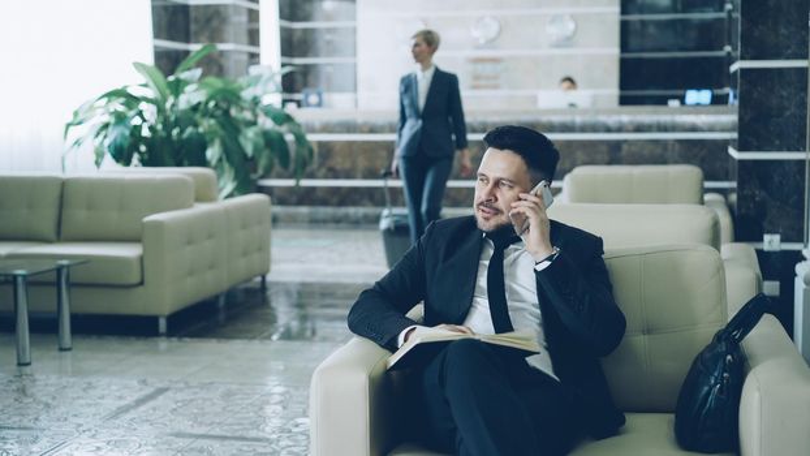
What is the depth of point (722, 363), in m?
2.484
